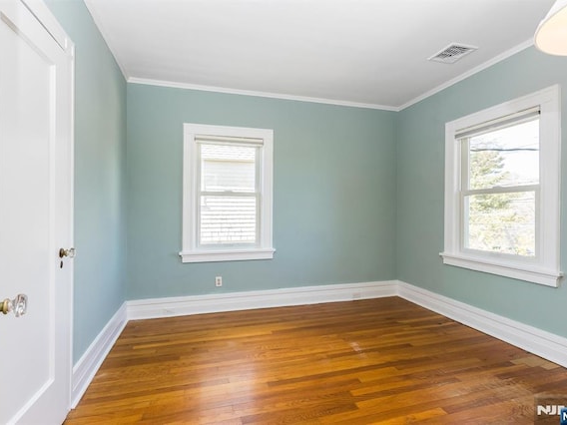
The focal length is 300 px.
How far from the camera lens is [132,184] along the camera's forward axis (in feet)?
10.3

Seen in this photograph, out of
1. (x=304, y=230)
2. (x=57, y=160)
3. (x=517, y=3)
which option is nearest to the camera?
(x=57, y=160)

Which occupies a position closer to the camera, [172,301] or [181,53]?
[181,53]

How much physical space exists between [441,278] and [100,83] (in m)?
3.78

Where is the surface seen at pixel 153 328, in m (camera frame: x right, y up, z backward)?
(-1.28, -1.14, -2.90)

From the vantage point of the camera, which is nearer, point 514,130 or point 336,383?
point 336,383

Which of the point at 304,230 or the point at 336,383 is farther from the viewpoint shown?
the point at 304,230

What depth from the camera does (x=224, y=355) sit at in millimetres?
2373

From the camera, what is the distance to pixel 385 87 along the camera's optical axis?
3.40 metres

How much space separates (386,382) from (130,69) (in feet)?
11.5

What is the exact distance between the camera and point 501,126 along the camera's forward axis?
2759 millimetres

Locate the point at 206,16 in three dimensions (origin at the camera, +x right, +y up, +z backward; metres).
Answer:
(-0.56, 1.41, -2.14)

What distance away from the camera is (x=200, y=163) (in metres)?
3.38

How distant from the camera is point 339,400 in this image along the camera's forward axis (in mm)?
1833

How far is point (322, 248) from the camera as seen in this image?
3781 mm

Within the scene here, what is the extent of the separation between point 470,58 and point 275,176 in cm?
221

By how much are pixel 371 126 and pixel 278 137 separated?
4.32 ft

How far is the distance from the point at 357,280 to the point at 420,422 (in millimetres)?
2285

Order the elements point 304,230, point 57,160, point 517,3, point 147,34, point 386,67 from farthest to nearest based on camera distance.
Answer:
point 304,230
point 386,67
point 147,34
point 517,3
point 57,160

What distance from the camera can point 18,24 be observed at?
45.0 inches

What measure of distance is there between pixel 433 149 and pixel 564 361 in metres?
2.24

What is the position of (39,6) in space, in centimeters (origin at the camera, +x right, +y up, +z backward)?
(-108, 91, -130)

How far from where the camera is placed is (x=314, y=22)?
221cm
